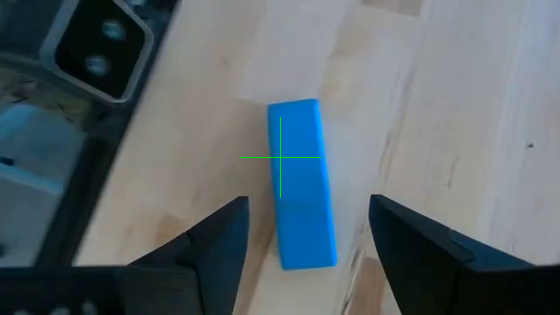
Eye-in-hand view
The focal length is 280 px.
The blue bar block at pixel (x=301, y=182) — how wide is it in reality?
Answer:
about 26 millimeters
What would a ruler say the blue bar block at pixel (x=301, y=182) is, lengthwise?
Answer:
about 77 millimeters
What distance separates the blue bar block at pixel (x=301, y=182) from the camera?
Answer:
about 130 millimeters
